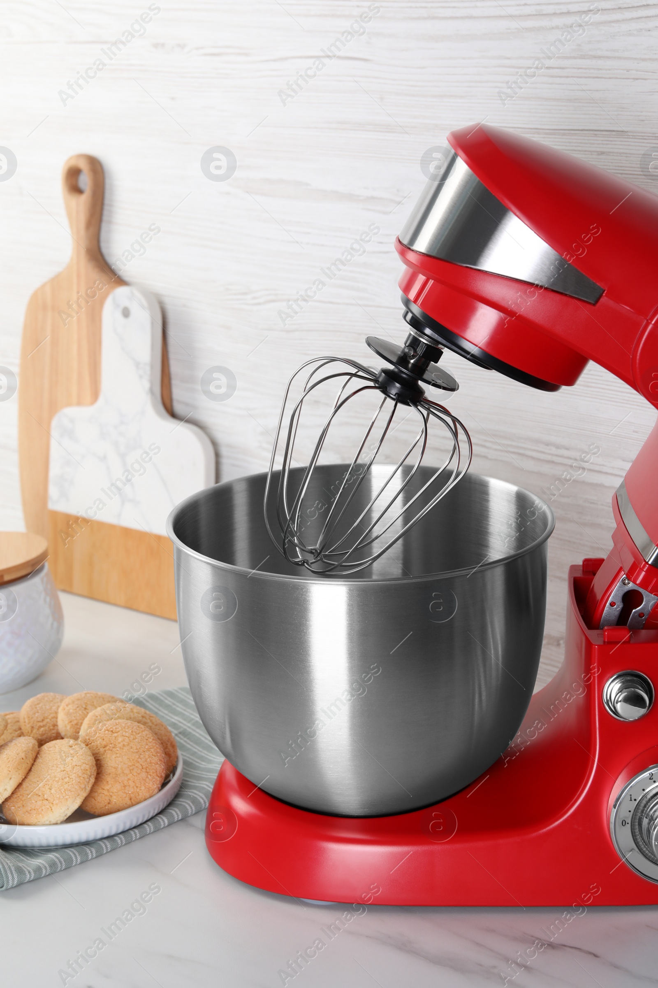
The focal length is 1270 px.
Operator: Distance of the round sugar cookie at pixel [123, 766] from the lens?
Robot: 79.0 cm
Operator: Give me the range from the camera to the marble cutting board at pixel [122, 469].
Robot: 111.7 cm
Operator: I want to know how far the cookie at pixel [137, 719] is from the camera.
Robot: 83.2 cm
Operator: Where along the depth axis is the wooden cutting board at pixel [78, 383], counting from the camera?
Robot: 113.6 cm
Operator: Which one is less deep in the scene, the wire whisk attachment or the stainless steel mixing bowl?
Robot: the stainless steel mixing bowl
